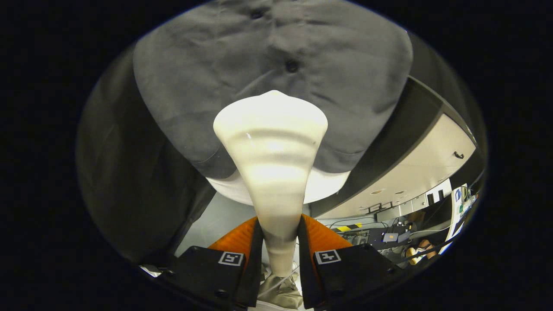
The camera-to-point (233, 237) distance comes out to 9.2 centimeters.
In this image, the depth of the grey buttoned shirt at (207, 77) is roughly 13.9 centimeters.
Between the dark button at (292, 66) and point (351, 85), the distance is 8.3 centimeters.
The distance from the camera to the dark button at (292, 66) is 13.2 centimeters.
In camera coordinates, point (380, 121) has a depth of 18.3 centimeters.
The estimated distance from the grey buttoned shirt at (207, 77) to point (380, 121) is 27.3 centimeters.
